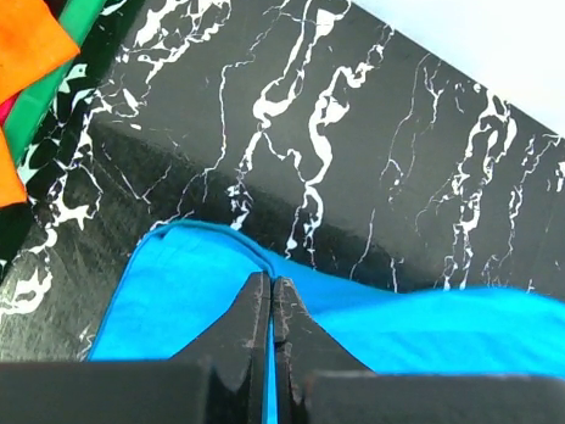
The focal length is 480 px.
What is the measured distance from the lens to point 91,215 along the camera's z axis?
0.921 ft

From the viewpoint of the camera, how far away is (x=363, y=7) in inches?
13.58

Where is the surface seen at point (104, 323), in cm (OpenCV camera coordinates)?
(-10.5, 6.6, 27.6)

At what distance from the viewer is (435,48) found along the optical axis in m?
0.357

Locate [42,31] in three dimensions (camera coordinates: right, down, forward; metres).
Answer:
(-0.109, -0.082, 0.215)

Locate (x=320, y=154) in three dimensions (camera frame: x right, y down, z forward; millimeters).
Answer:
(26, -40, 331)

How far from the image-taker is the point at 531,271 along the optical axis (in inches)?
15.36

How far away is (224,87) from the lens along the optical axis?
31.0 centimetres

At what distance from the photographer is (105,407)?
35 mm

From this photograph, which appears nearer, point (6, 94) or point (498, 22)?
point (6, 94)

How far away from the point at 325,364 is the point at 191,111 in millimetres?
246

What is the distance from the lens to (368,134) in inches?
13.51

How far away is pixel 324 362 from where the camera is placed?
0.084 meters

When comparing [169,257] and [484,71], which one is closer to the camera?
[169,257]

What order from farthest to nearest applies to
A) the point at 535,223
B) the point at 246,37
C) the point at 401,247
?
the point at 535,223 → the point at 401,247 → the point at 246,37

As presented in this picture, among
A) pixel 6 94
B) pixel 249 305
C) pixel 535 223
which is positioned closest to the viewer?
pixel 249 305

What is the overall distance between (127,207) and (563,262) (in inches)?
14.01

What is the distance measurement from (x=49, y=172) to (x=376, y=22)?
0.245 meters

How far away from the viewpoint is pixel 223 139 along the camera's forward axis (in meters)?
0.308

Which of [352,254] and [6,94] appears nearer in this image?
[6,94]

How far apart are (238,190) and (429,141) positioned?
0.153 meters

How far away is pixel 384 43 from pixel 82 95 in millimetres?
211

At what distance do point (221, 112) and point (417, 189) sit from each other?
0.155 metres
